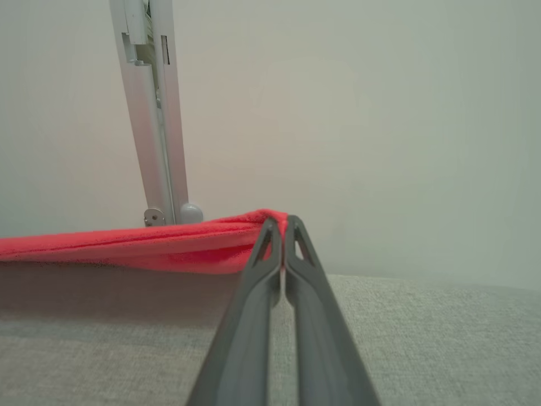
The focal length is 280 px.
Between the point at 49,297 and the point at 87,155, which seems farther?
the point at 87,155

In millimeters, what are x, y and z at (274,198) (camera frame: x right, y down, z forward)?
(8, -8, 488)

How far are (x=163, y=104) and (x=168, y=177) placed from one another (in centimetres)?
12.3

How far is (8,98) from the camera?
404 mm

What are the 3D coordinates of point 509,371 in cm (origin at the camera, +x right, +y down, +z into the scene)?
(14.1, 10.0, 15.7)

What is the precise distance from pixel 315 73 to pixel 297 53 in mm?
36

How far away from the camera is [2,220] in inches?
20.47

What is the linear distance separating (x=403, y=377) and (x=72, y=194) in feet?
1.799

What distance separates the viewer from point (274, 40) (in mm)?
364

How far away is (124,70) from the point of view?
38.4 cm

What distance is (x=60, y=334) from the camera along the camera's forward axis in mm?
155

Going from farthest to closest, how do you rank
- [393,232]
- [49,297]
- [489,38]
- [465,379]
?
[393,232] > [489,38] > [49,297] > [465,379]

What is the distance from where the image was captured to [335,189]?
473 millimetres

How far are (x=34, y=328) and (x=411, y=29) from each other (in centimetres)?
47.3

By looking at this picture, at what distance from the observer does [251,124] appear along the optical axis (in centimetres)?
42.4

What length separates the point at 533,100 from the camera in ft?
1.248

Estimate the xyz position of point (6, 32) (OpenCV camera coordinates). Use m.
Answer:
(-0.359, -0.231, 0.360)

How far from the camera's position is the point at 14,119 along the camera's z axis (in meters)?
0.421

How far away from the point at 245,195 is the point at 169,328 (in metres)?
0.334

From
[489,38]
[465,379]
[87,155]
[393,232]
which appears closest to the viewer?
[465,379]

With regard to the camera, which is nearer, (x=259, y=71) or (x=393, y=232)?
(x=259, y=71)

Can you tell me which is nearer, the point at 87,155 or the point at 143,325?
the point at 143,325

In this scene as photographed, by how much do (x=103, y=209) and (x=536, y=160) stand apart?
0.731 metres
